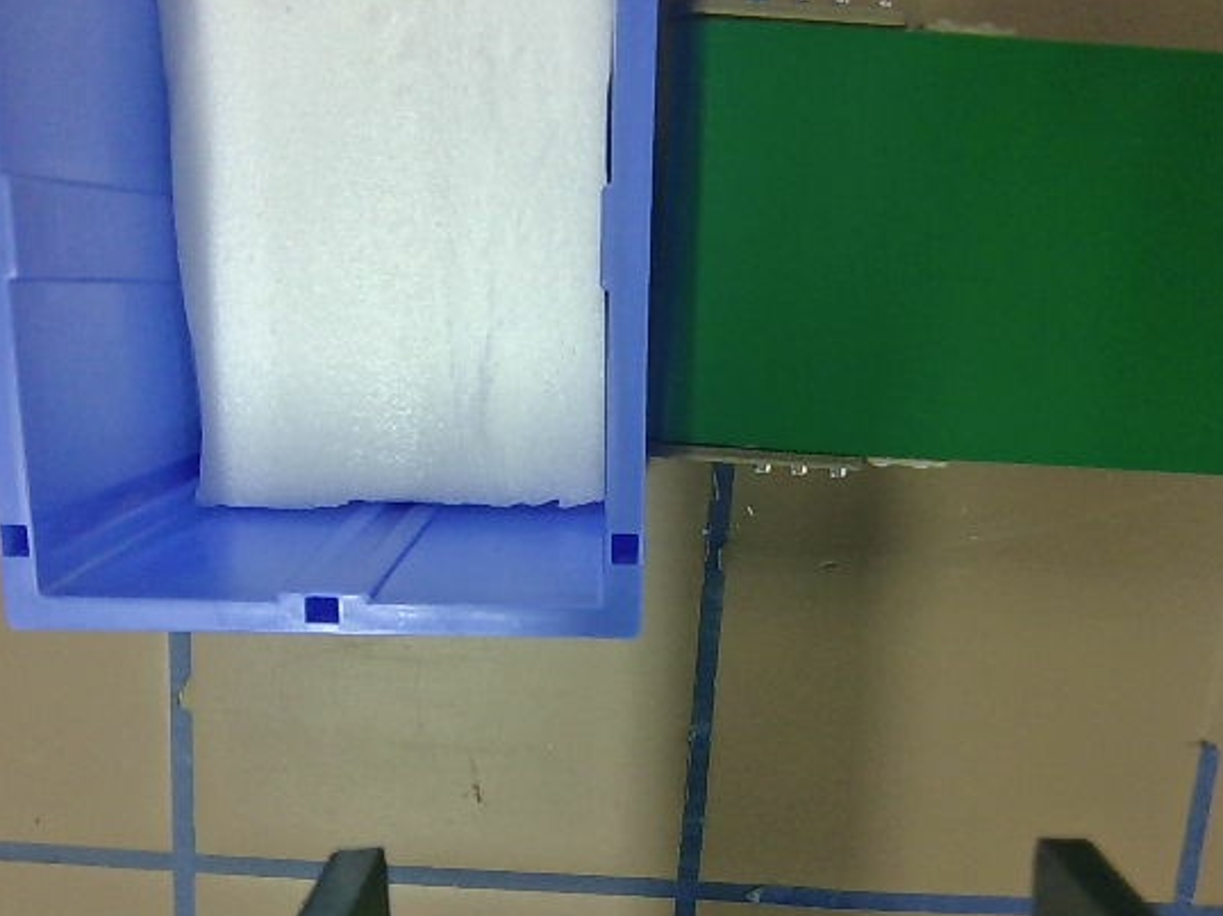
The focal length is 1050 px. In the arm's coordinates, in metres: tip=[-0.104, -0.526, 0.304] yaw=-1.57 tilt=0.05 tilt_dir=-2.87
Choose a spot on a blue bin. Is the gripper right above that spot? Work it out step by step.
Blue bin: pixel (110, 548)
Spot straight below the gripper: (656, 583)
Error right in the picture ≈ -0.190 m
Error up in the picture ≈ 0.006 m
Picture right, in the arm's axes = (cos(yaw), sin(yaw)) = (cos(-1.57), sin(-1.57)) = (0.001, -1.000)
Picture up, in the arm's axes = (-sin(yaw), cos(yaw)) = (1.000, 0.001)
Move = error right * picture right + error up * picture up = -0.190 * (0.001, -1.000) + 0.006 * (1.000, 0.001) = (0.006, 0.190) m
New position = tip + move = (-0.104, -0.526) + (0.006, 0.190) = (-0.098, -0.336) m
Length of the move = sqrt(0.006^2 + 0.190^2) = 0.190 m
Lined up (within 0.02 m)? 0.190 >= 0.02, so no
